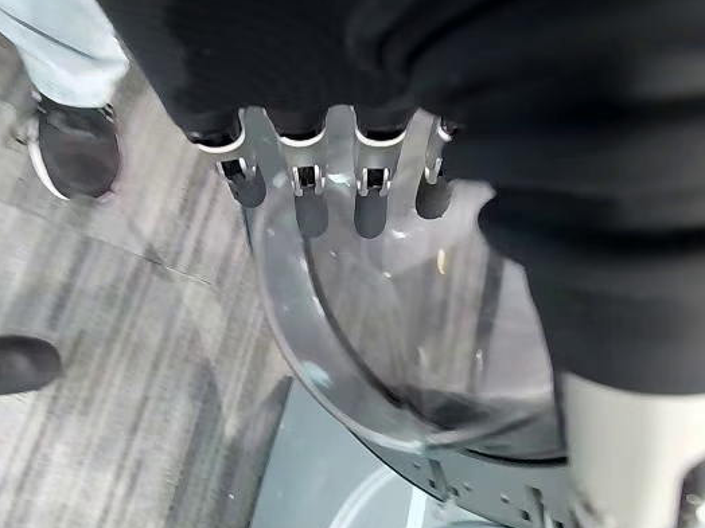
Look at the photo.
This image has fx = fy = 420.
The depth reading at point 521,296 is 26.3cm.
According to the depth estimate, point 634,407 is 6.6cm from the camera.
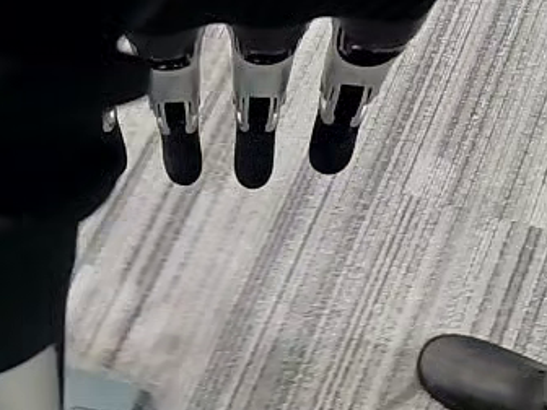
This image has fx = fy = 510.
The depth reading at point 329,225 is 56.6cm.
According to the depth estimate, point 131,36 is 10.0cm from the camera.
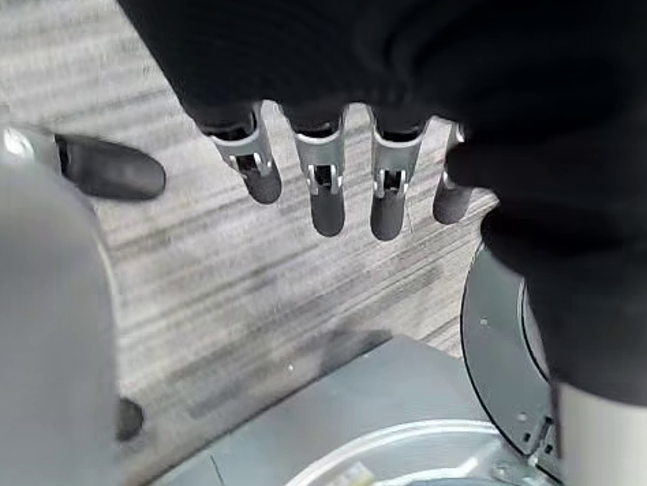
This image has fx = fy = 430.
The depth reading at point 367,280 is 76.7cm.
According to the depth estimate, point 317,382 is 59.5cm from the camera.
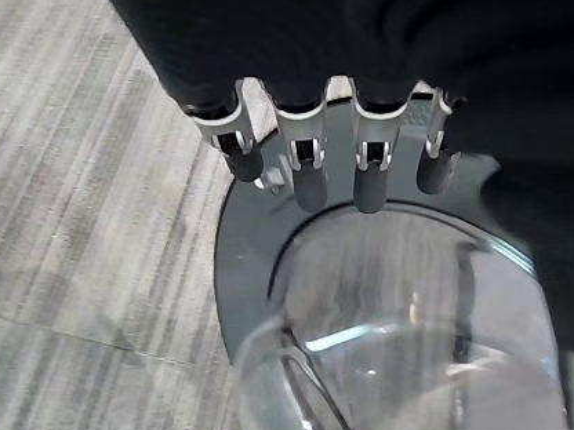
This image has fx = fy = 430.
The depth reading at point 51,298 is 59.5cm.
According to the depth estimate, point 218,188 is 77.2cm from the camera.
